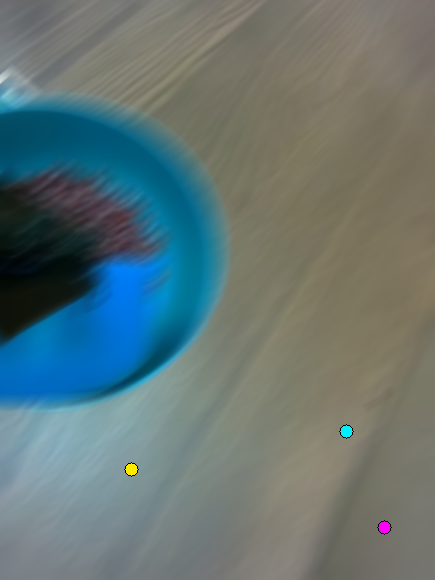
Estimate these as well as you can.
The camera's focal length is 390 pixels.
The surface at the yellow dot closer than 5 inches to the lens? No.
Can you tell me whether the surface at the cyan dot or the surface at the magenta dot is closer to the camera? It looks like the surface at the magenta dot is nearer.
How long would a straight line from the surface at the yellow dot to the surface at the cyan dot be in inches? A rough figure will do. Estimated: 8 inches.
